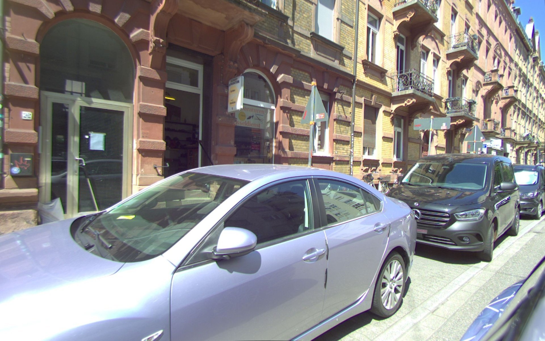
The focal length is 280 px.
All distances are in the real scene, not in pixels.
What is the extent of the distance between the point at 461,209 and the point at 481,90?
869 inches

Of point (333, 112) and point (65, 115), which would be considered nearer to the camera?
point (333, 112)

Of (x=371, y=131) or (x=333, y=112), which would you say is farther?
(x=371, y=131)

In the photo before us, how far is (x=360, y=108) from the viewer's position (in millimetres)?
10972

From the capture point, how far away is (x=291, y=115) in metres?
5.92

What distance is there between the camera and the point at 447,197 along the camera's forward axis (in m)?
4.39

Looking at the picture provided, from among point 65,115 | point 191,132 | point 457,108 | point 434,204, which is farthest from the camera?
point 457,108

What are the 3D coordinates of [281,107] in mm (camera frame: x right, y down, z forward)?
(367, -1639, 8051)

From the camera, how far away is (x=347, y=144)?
10.1 meters

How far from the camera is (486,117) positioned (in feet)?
69.4

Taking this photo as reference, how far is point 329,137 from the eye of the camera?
962cm

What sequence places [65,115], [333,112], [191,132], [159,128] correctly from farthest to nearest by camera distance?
1. [65,115]
2. [159,128]
3. [333,112]
4. [191,132]

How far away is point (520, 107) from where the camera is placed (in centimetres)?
3027

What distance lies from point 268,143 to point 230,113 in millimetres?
1331

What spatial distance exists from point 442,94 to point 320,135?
34.0 ft

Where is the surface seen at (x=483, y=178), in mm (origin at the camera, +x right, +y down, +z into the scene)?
(3754, 182, 4917)

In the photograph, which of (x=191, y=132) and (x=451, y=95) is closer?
(x=191, y=132)

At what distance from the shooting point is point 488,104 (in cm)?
2224

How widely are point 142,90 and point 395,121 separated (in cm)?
1199

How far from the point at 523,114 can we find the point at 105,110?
136 ft

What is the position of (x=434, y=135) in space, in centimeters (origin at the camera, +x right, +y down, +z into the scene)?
(904, -166, 1540)

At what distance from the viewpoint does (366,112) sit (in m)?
11.3

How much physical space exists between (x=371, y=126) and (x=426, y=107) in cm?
321
